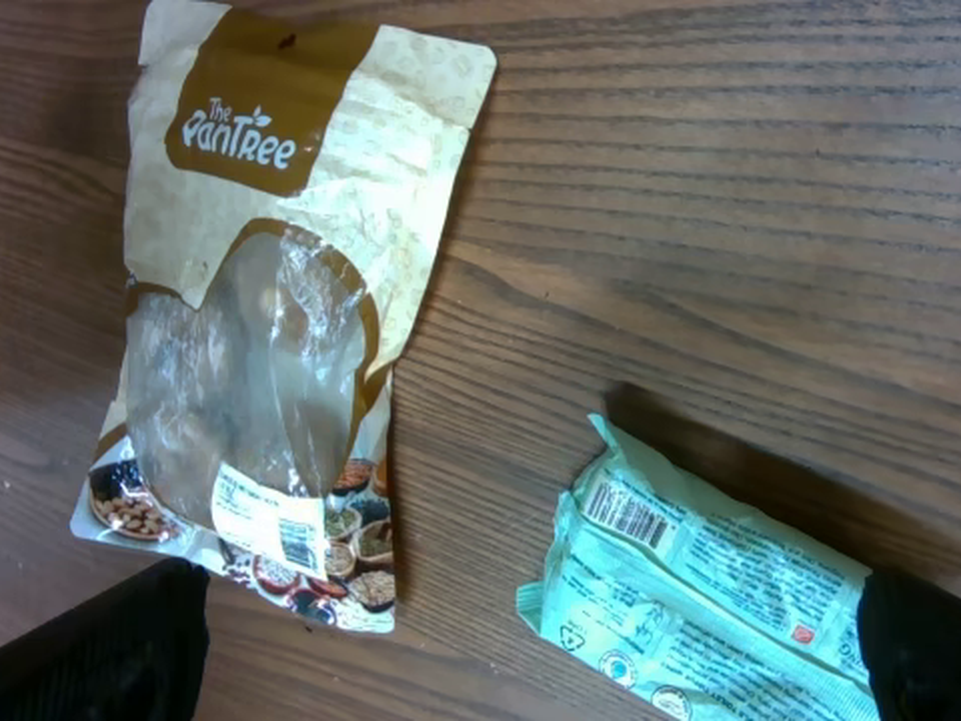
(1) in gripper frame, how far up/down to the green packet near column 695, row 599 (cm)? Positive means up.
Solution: -7.7
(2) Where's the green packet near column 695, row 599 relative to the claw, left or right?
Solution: right
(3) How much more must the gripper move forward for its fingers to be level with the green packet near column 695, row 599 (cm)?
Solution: 7.7
